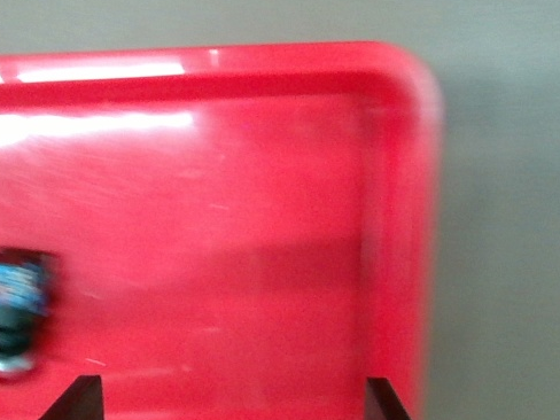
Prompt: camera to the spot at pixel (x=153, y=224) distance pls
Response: roughly 262 mm

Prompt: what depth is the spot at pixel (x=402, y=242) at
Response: roughly 249 mm

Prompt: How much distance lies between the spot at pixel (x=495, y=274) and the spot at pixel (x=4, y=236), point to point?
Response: roughly 304 mm

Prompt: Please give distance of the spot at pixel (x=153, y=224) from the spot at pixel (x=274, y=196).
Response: roughly 74 mm

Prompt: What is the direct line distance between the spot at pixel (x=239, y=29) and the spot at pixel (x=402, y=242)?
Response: roughly 146 mm

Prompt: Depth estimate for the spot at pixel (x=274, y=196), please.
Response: roughly 262 mm

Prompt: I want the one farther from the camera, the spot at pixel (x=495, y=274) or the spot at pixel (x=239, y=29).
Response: the spot at pixel (x=495, y=274)

